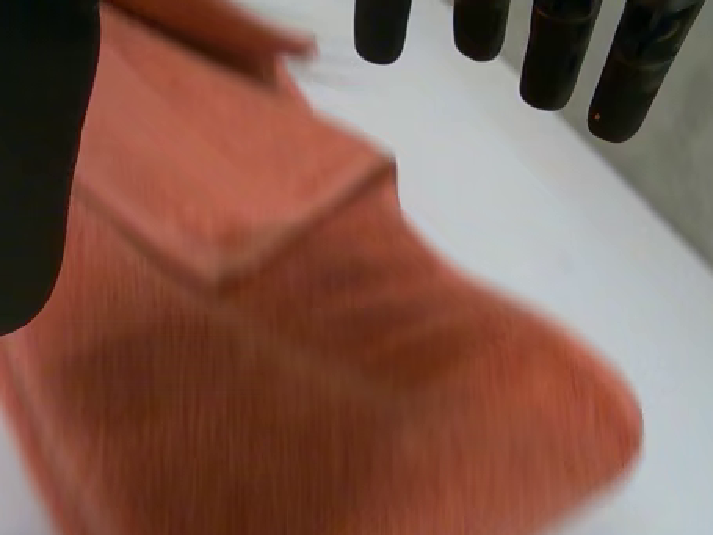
I want to know how far the spot at pixel (521,33) is from the camera.
a) 33.0 centimetres
b) 150.2 centimetres
c) 70.4 centimetres
d) 320.7 centimetres
=> c)
Along the viewing direction, how far away is the spot at pixel (690,58)?
a) 58.6 centimetres
b) 95.6 centimetres
c) 155.8 centimetres
=> a)
Which of the two, the spot at pixel (629,173) or the spot at pixel (654,328), is further from the camera?
a) the spot at pixel (629,173)
b) the spot at pixel (654,328)
=> a)
Find the depth of the spot at pixel (519,24).
a) 144.0 centimetres
b) 294.5 centimetres
c) 34.5 centimetres
d) 70.5 centimetres
=> d)
Give me the range from the camera to the spot at pixel (442,61).
a) 222.2 centimetres
b) 117.1 centimetres
c) 61.7 centimetres
d) 421.7 centimetres
=> c)
Distance between the spot at pixel (629,173) and the spot at pixel (442,61) please
a) 22.4 centimetres
b) 8.3 centimetres
c) 13.6 centimetres
d) 5.0 centimetres
=> a)
